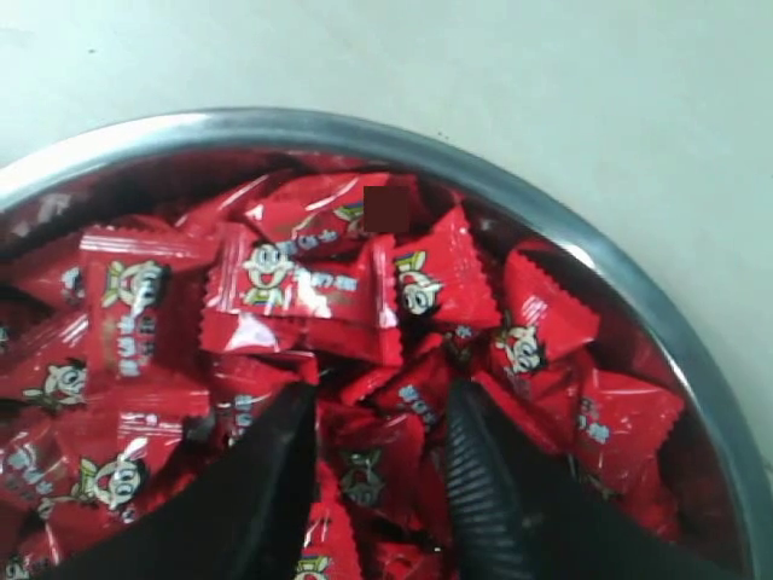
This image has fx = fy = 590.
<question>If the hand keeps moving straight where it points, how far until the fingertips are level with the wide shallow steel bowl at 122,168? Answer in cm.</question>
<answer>2.9</answer>
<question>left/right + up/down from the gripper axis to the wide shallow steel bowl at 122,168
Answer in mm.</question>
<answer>left by 56, up by 46</answer>
